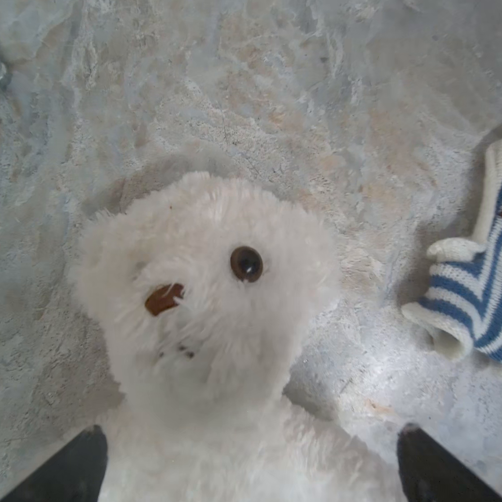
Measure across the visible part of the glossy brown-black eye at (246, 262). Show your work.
Physical span: about 1.4 cm
Edge pixels: (246, 246), (246, 281)
Apparent span = 281 - 246 = 35 px
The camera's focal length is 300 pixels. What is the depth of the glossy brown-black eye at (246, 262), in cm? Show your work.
Depth = focal length * physical span / apparent span = 300 * 1.4 / 35 = 12.0 cm
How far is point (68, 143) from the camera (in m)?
0.21
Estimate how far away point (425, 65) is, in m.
0.23
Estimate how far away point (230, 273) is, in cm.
12.5
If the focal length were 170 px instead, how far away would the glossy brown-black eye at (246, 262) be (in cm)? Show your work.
Depth = focal length * physical span / apparent span = 170 * 1.4 / 35 = 6.8 cm
